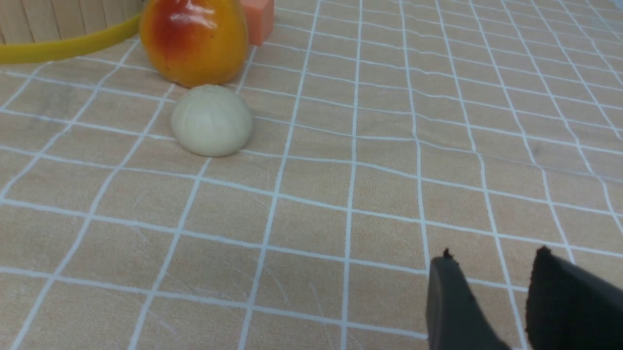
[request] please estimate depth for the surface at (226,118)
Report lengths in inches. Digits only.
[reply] 11.1
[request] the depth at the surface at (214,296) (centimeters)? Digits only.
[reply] 22.5
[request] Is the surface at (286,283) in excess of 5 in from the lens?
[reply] yes
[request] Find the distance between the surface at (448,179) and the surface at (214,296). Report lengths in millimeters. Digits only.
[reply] 184
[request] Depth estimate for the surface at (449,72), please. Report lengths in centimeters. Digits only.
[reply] 43.3
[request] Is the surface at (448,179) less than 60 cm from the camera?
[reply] yes
